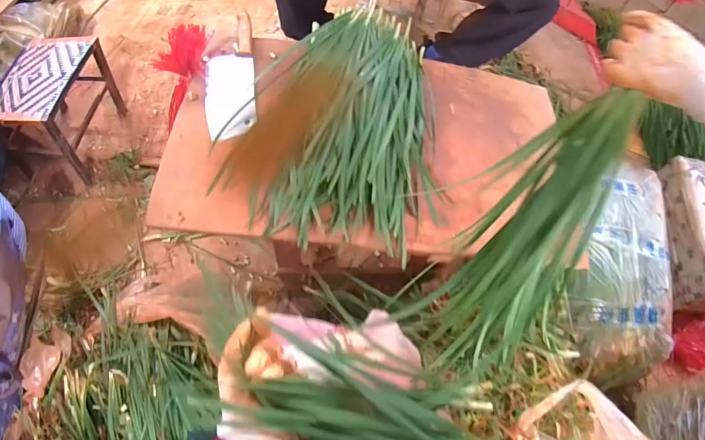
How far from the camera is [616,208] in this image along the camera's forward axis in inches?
34.46

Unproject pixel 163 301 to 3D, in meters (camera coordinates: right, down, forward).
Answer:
(-0.373, 0.153, 0.743)

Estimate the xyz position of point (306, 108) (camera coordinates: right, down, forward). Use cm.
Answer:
(-7.0, -16.8, 60.6)

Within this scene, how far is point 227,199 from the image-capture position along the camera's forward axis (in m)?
0.558

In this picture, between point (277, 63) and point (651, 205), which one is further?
point (651, 205)

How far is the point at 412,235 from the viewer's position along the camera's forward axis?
0.568 metres

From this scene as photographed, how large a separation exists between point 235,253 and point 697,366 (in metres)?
1.425

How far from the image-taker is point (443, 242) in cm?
57.1

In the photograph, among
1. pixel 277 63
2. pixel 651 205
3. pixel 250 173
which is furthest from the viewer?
pixel 651 205

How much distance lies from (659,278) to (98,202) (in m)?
1.445

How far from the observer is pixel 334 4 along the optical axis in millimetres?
1456

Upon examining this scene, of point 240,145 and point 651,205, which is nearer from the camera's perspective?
point 240,145

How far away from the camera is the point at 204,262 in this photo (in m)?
0.907

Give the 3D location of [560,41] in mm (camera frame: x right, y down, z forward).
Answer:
(850, -773, 1471)

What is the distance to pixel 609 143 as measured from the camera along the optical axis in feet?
1.119

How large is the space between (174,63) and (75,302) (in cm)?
60.7

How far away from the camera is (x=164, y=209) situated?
0.541 meters

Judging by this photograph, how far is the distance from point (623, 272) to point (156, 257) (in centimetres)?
109.5

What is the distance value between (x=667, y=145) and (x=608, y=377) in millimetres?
1030

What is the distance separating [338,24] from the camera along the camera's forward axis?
2.227 ft

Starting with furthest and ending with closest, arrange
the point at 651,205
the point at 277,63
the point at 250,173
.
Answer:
the point at 651,205 → the point at 277,63 → the point at 250,173

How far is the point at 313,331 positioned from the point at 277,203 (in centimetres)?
19.5
